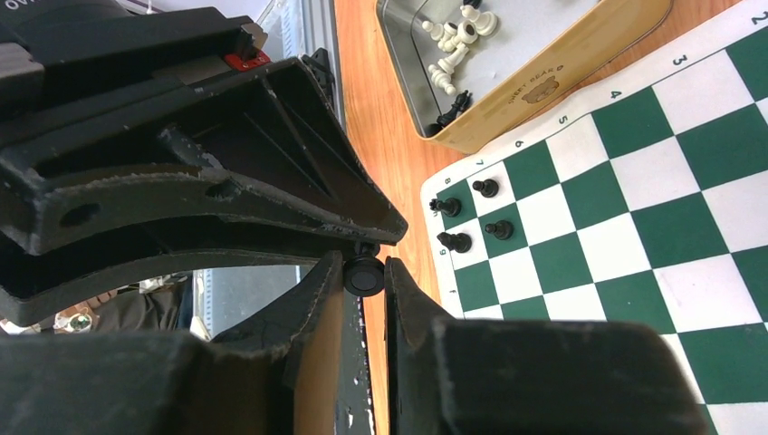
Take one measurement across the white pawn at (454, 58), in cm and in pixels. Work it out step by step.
Physical size ≈ 2.9 cm
Edges: (442, 69), (467, 48)
Size in the image = √((467 - 442)² + (69 - 48)²) = 33 px
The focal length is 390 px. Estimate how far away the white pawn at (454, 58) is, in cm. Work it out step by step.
Distance from the camera = focal length × physical size / size in the image = 390 × 2.9 / 33 = 34.3 cm
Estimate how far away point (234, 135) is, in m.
0.123
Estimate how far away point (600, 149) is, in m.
0.264
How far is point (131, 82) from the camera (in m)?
0.105
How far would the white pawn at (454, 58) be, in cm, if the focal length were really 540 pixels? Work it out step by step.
Distance from the camera = focal length × physical size / size in the image = 540 × 2.9 / 33 = 47.5 cm
